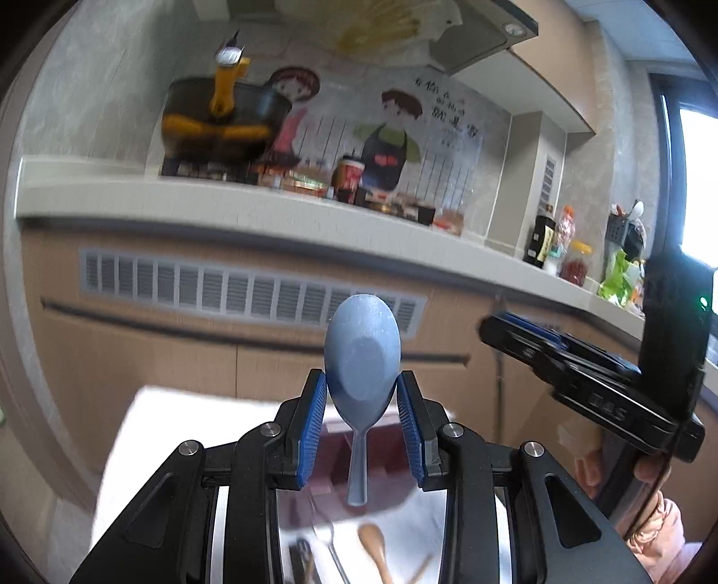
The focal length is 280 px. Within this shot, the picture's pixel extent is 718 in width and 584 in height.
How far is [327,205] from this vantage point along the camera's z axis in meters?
0.331

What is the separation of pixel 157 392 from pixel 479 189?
4.036 feet

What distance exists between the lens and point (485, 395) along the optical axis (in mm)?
599

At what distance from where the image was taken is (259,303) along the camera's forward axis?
0.375m

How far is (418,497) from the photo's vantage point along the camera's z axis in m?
0.313

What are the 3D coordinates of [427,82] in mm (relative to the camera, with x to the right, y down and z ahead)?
(260, -846, 784)

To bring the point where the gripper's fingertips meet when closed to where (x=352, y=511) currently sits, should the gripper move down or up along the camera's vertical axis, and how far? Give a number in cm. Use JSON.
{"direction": "down", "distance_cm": 19.6}

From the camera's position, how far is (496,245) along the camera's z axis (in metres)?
1.032

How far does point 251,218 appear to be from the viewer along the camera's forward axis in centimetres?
31.0

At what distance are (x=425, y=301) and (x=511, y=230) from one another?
0.763 metres

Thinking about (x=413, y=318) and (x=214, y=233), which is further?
(x=413, y=318)

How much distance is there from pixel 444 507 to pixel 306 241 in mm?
413

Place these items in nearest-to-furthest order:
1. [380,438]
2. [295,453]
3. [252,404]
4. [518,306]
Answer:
[295,453] < [380,438] < [252,404] < [518,306]

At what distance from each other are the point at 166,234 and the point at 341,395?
34.6 cm

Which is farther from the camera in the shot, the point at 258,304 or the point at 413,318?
the point at 413,318

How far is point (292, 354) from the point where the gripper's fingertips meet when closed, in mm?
317

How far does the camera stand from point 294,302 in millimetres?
389

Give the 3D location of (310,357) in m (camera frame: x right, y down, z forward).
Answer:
(-0.080, 0.086, 0.435)

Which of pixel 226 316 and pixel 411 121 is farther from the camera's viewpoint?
pixel 411 121

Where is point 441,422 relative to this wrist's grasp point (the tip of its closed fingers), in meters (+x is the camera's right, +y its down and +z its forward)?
(0.027, 0.004, -0.048)

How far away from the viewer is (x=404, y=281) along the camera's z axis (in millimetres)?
426

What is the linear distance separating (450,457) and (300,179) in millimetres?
912

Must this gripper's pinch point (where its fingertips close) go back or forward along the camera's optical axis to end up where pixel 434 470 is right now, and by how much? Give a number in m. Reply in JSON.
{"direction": "back", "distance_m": 0.066}

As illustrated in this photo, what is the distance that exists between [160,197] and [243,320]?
212 millimetres

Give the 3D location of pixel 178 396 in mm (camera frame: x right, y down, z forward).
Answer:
(-301, 153, 367)

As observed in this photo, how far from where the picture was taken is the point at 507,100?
801 millimetres

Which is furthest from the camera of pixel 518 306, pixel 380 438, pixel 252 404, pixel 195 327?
pixel 518 306
